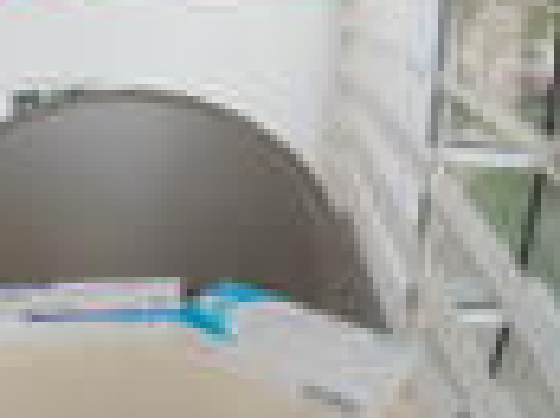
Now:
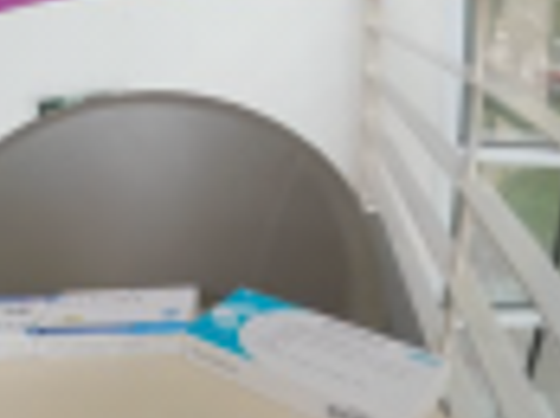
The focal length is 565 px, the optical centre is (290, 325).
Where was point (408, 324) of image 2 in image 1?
[376, 319]
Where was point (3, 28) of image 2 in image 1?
out of view
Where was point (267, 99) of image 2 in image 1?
[240, 97]
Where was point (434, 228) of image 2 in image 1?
[402, 227]
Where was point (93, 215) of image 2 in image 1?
[72, 209]
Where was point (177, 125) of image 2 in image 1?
[155, 123]
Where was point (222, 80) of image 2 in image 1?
[196, 77]
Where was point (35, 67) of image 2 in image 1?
[12, 61]
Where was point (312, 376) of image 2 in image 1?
[289, 359]
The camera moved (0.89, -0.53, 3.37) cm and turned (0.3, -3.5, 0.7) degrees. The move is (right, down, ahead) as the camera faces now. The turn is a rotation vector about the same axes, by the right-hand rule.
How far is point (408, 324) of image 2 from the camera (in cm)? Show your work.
Same point in image 1: (376, 319)
Lens distortion: small
With the camera's turn undone = (376, 319) rotated by (-0.3, 3.5, -0.7) degrees = (412, 321)
Shift in x = 412 - 408 = 4 px, too small to triangulate
Depth ≈ 122.0 cm
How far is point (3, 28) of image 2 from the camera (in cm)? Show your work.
Same point in image 1: out of view, so can't triangulate
Depth ≈ 179.5 cm
